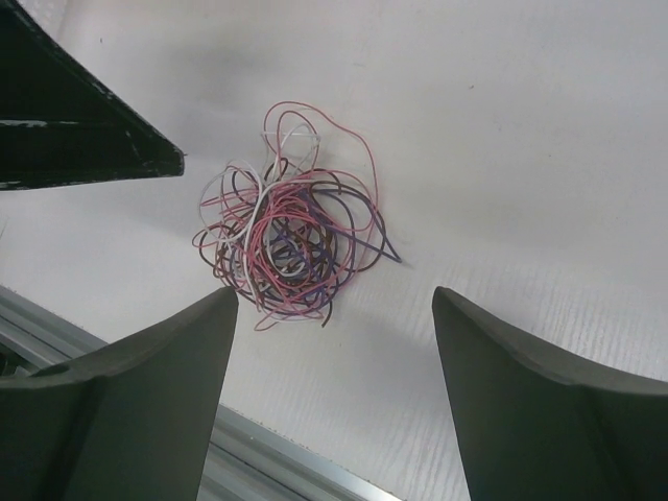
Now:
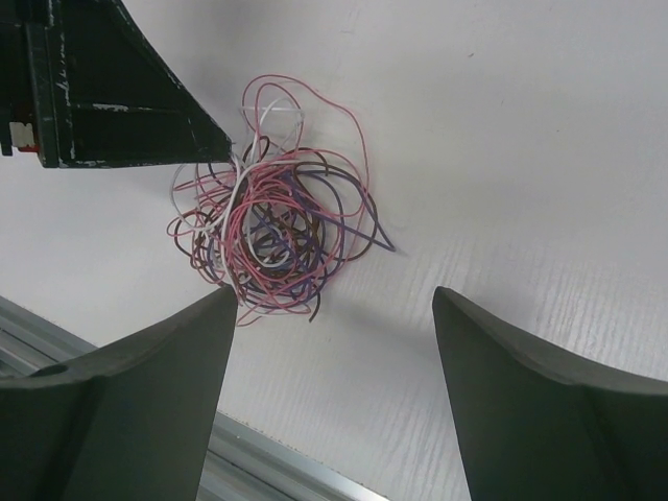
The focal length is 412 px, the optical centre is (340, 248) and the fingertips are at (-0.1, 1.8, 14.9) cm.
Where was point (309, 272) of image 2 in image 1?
[322, 282]
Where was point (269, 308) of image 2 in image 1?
[285, 314]
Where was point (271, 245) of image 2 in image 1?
[288, 257]
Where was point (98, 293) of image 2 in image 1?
[126, 301]
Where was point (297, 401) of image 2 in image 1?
[309, 402]
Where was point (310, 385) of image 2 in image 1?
[321, 387]
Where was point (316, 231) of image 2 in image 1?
[329, 244]
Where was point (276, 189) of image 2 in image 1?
[293, 205]
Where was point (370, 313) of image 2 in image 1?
[378, 320]
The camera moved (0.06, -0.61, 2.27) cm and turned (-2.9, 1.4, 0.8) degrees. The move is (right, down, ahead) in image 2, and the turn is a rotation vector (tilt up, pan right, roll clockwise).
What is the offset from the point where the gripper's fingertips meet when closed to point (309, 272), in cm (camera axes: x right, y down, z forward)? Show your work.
Match in image 1: (322, 282)
Lens distortion: small
With the camera's turn undone = (322, 282) rotated by (2.9, -1.4, -0.8) degrees = (312, 261)
Disparity in y = 261 − 272 = -11 px
Pixels from centre = 261 − 248 = 13 px
Depth = (focal length × move down − pixels from centre × move ahead) ÷ disparity = (412 × (-0.61) − 13 × 2.27) ÷ (-11) = (-251.32 − 29.51) ÷ (-11) = -280.83 ÷ (-11) = 25.5 cm
Right of the camera = (x − centre x) × depth ÷ focal length = (309 − 340) × 25.5 ÷ 412 = -1.9 cm
Down from the camera = (y − centre y) × depth ÷ focal length = (272 − 248) × 25.5 ÷ 412 = 1.5 cm
Offset = (right, down, depth) − fingertips = (-1.9, 1.5, 25.5) − (-0.1, 1.8, 14.9) = (-1.8, -0.3, 10.6) cm
Between the fingers? no
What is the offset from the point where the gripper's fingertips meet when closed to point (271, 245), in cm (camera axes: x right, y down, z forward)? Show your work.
Match in image 1: (288, 257)
Lens distortion: small
With the camera's turn undone = (288, 257) rotated by (2.9, -1.4, -0.8) degrees = (278, 237)
Disparity in y = 237 − 245 = -8 px, too small to triangulate
Estimated depth ≈ 26.2 cm
Right of the camera = (x − centre x) × depth ÷ focal length = (271 − 340) × 26.2 ÷ 412 = -4.4 cm
Down from the camera = (y − centre y) × depth ÷ focal length = (245 − 248) × 26.2 ÷ 412 = -0.2 cm
Offset = (right, down, depth) − fingertips = (-4.4, -0.2, 26.2) − (-0.1, 1.8, 14.9) = (-4.3, -2.0, 11.3) cm
Between the fingers? no
